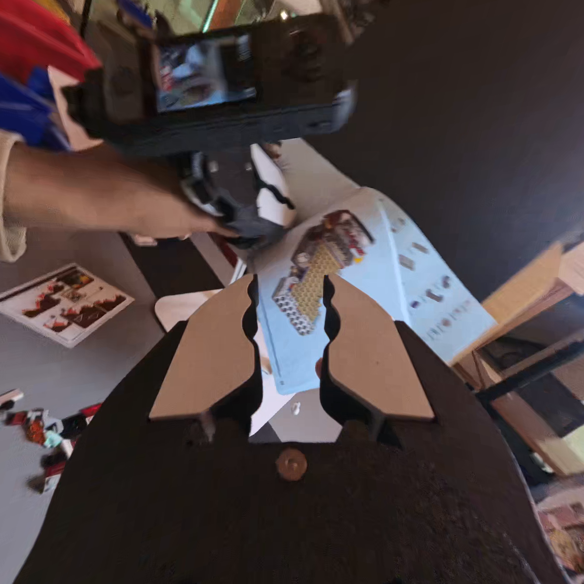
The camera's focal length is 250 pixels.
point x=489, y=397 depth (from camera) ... 110.1 centimeters.
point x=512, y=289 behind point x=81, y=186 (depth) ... 8.2 centimeters.
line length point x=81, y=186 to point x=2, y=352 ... 19.1 centimeters.
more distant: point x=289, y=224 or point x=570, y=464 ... Point x=570, y=464.
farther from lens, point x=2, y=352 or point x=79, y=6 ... Point x=79, y=6.
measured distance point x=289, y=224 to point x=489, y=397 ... 135.6 centimeters.
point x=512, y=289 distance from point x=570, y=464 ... 186.5 centimeters.
